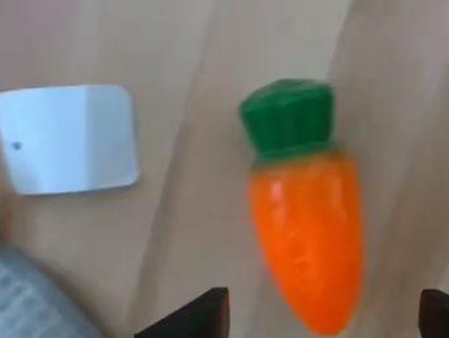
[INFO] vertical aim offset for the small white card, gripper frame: Up by 1.4 in.
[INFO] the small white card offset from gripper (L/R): Left by 3.5 in.
